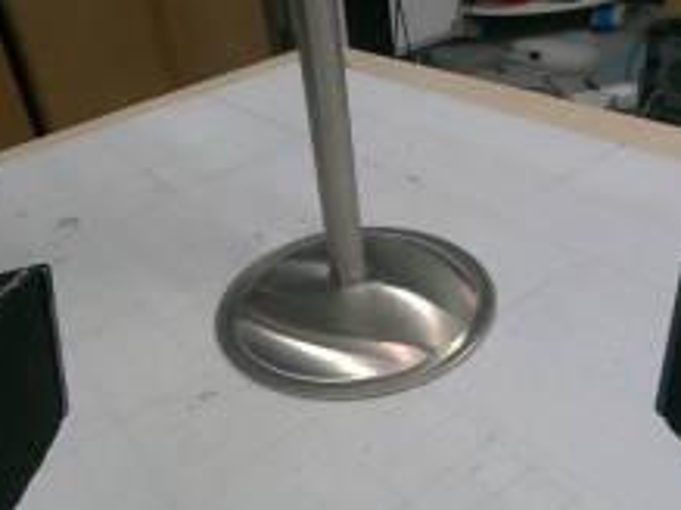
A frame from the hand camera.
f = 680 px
I'd like the distance from the camera to the point at (558, 69). In centimeters, please. Answer in JSON.
Answer:
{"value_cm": 265.9}
What is the distance between the camera and the point at (82, 231) in centimeters? Answer in JSON.
Answer:
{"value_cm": 47.2}
Tell which is farther away: the point at (408, 73) or the point at (421, 206). Answer in JSON.
Answer:
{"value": "point at (408, 73)"}
